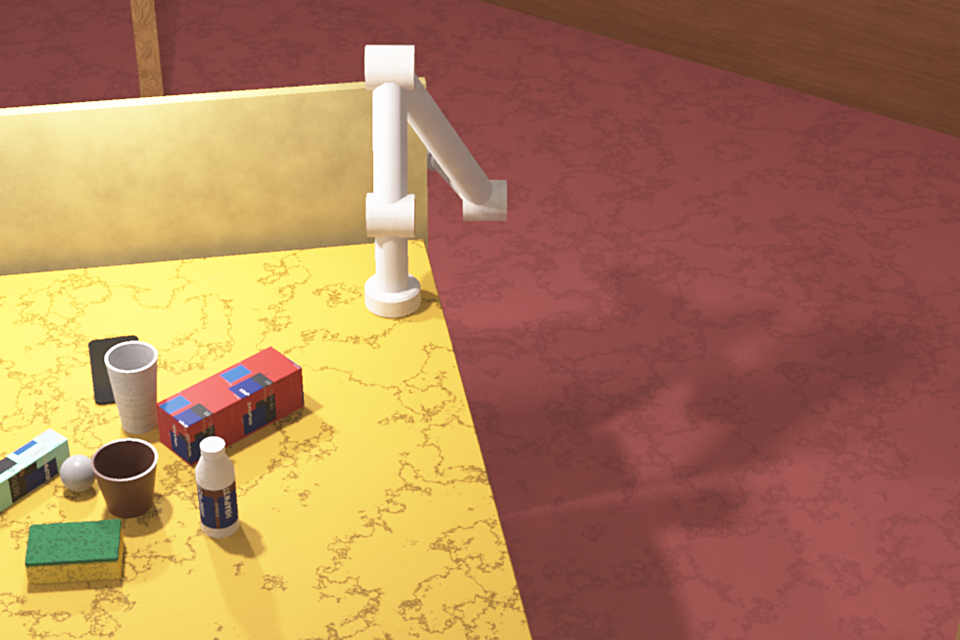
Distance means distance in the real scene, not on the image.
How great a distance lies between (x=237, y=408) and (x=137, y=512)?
203 millimetres

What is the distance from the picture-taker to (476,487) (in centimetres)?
248.2

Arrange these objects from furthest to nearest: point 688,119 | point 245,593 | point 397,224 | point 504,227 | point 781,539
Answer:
point 688,119 > point 504,227 > point 781,539 > point 397,224 > point 245,593

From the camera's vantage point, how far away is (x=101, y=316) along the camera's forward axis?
279.7cm

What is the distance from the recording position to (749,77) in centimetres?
478.4

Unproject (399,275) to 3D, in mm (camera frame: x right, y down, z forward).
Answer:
(-120, -66, 2774)

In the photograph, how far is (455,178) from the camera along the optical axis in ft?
9.438

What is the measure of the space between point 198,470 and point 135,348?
0.279 meters

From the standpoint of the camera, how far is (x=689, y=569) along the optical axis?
3.284m

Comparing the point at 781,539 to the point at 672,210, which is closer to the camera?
the point at 781,539

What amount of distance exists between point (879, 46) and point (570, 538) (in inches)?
70.27

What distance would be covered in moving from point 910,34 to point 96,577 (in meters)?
2.813

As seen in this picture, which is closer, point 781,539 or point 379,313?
point 379,313

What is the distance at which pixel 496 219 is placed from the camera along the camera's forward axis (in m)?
2.954

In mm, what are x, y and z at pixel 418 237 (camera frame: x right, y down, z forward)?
(-99, -133, 3006)

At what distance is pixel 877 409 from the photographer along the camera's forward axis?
3661 millimetres

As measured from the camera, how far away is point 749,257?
4101 millimetres
